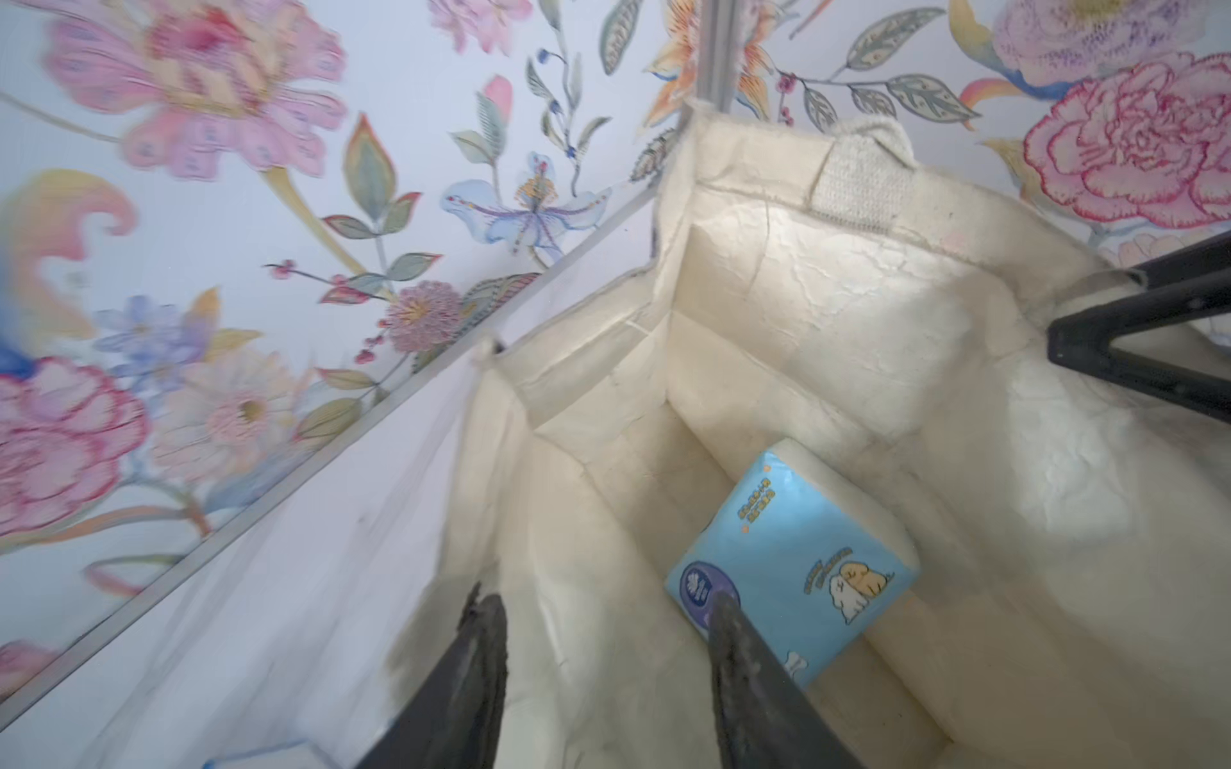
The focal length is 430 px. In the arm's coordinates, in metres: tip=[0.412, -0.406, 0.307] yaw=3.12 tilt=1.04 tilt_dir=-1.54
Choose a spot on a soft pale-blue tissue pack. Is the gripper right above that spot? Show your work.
Soft pale-blue tissue pack: at (801, 548)
Where the gripper would land: (641, 652)
Gap right in the image ≈ 0.101 m
Gap up in the image ≈ 0.048 m
Image right, in the arm's axes = (cos(yaw), sin(yaw)) = (cos(3.12), sin(3.12)) = (-1.000, 0.022)
Image up, in the arm's axes = (-sin(yaw), cos(yaw)) = (-0.022, -1.000)
Move = gap right * image right + gap up * image up = 0.101 * (-1.000, 0.022) + 0.048 * (-0.022, -1.000) = (-0.102, -0.046) m
New position = tip + move = (0.412, -0.406) + (-0.102, -0.046) = (0.310, -0.452) m
Length of the move = sqrt((-0.102)^2 + (-0.046)^2) = 0.112 m
Lined up (within 0.02 m)? 0.112 >= 0.02, so no
